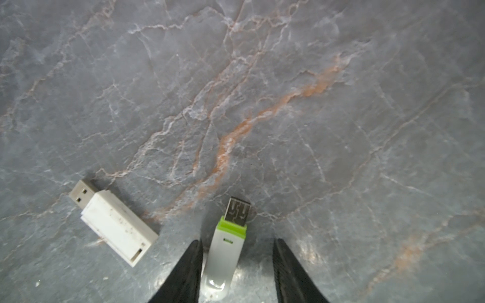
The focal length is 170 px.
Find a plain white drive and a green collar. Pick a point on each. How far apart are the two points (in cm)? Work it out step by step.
Plain white drive: at (115, 223), depth ~ 9.4 cm
Green collar: at (232, 227), depth ~ 9.1 cm
Offset across the image ~ 6.5 cm
Depth offset = 9.4 - 9.1 = 0.3 cm
Total distance = sqrt(offset across the image**2 + depth offset**2) = sqrt(6.5**2 + 0.3**2) = 6.5 cm
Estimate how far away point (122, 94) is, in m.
0.097
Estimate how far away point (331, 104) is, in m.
0.090
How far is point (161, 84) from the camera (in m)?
0.095
